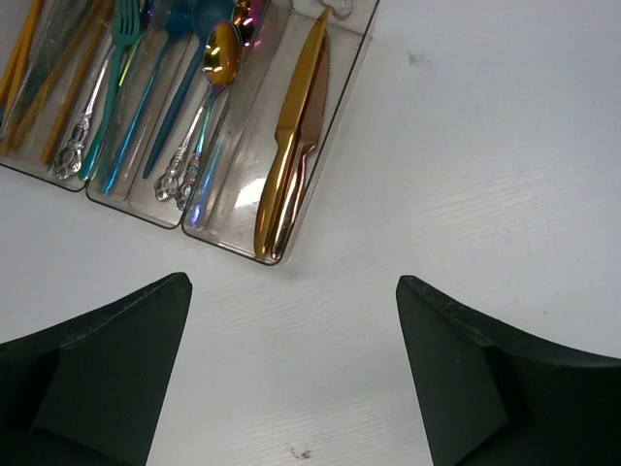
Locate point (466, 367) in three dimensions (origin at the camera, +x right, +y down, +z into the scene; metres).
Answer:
(0.036, 0.029, 0.086)

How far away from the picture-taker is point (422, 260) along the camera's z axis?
32.3cm

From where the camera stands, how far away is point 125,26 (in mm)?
346

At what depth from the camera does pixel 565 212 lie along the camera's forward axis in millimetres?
320

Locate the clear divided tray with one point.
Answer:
(341, 75)

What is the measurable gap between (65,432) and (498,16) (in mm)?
416

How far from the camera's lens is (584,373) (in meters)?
0.05

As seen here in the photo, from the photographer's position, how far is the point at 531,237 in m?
0.32

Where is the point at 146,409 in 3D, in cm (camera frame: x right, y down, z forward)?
(-4.8, 5.1, 11.2)

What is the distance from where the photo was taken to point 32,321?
0.34 m

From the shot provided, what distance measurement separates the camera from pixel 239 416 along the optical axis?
0.32m

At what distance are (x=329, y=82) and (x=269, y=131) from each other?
70 mm

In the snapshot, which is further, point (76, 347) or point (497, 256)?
point (497, 256)

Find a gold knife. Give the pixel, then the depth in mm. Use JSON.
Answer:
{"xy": [292, 146], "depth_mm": 320}

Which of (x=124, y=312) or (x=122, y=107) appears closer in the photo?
(x=124, y=312)

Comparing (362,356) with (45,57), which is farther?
(45,57)

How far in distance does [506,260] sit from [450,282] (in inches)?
1.98

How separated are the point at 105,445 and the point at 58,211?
1.048 feet

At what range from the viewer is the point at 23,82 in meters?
0.35
